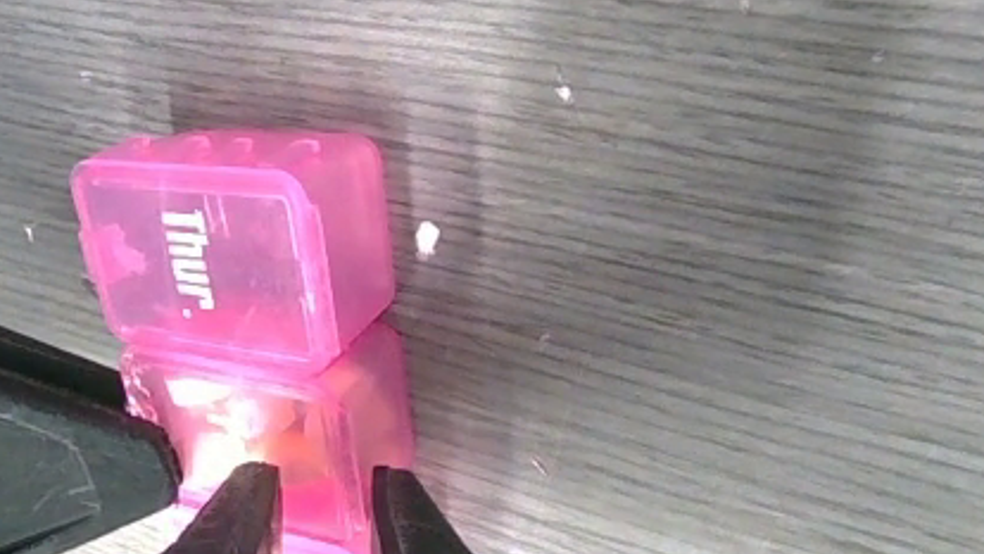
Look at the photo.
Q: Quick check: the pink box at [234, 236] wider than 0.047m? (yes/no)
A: no
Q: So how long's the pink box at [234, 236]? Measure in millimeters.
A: 43mm
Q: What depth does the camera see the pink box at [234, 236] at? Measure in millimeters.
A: 130mm
